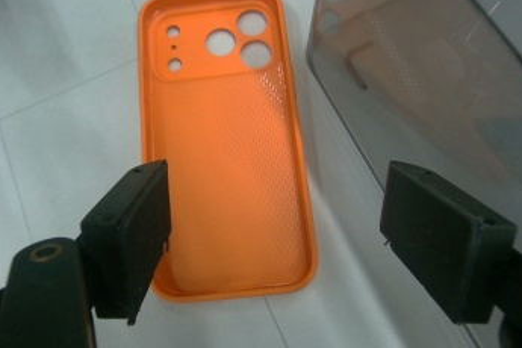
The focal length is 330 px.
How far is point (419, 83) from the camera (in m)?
0.093
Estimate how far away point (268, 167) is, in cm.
16.0
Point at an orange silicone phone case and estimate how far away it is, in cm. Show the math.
Location: (218, 105)
Endpoints: (145, 149), (300, 136)
Size in pixels = sqrt((300 - 145)^2 + (149 - 136)^2) = 156 px
Actual size: about 7.6 cm
Depth = focal length * actual size / size in pixels = 330 * 7.6 / 156 = 16.1 cm
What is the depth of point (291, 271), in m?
0.148
